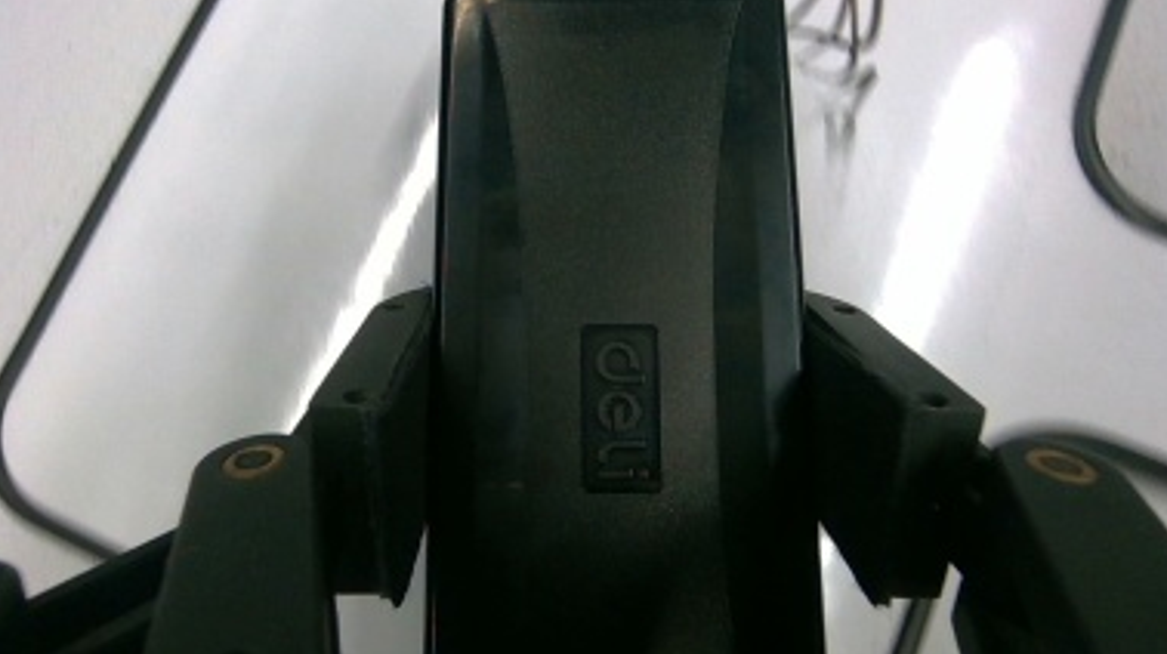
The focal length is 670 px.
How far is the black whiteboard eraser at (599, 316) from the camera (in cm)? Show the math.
True size ≈ 4.4 cm
Endpoints: (439, 316), (801, 316)
Size in the image = 801 − 439 = 362 px
Depth = focal length × true size ÷ size in the image = 670 × 4.4 ÷ 362 = 8.1 cm
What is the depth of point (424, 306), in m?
0.09
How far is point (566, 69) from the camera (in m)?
0.09
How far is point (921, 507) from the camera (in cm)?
6.4
